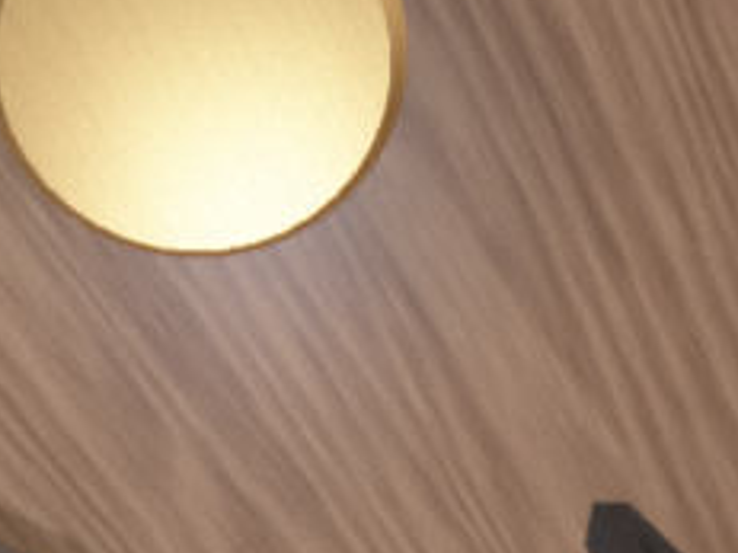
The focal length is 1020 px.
Is the can at (193, 46) out past 10 cm from the camera? Answer: Yes
depth of the surface at (359, 529) Answer: 30.0 cm
how far away is the surface at (621, 225) from the camera in this shot Answer: 26.2 cm
Could you estimate how far the surface at (132, 190) is from the camera? Answer: 20.6 cm
